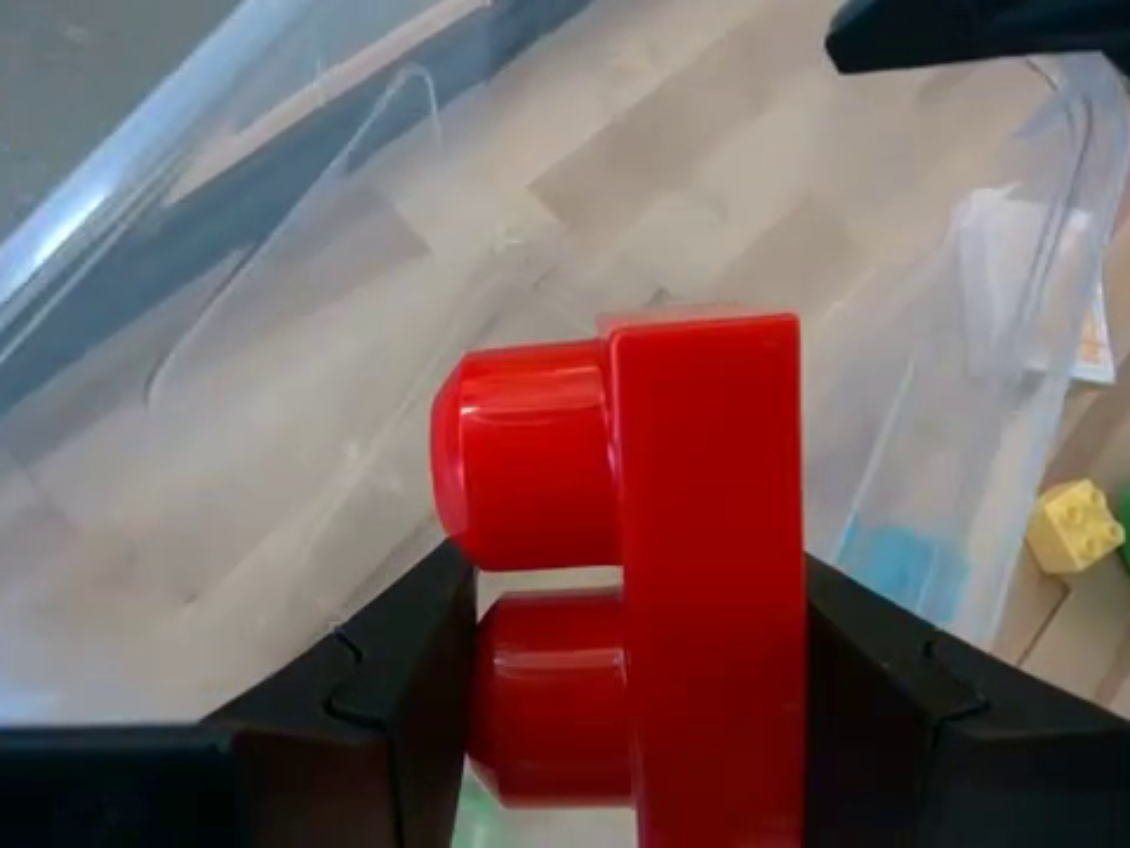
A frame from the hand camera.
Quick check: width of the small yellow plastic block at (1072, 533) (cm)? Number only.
3.6
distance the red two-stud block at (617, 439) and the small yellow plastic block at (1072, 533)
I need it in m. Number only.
0.347
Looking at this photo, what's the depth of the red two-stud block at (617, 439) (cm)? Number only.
7.7
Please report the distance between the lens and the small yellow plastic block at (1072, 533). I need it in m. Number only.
0.336
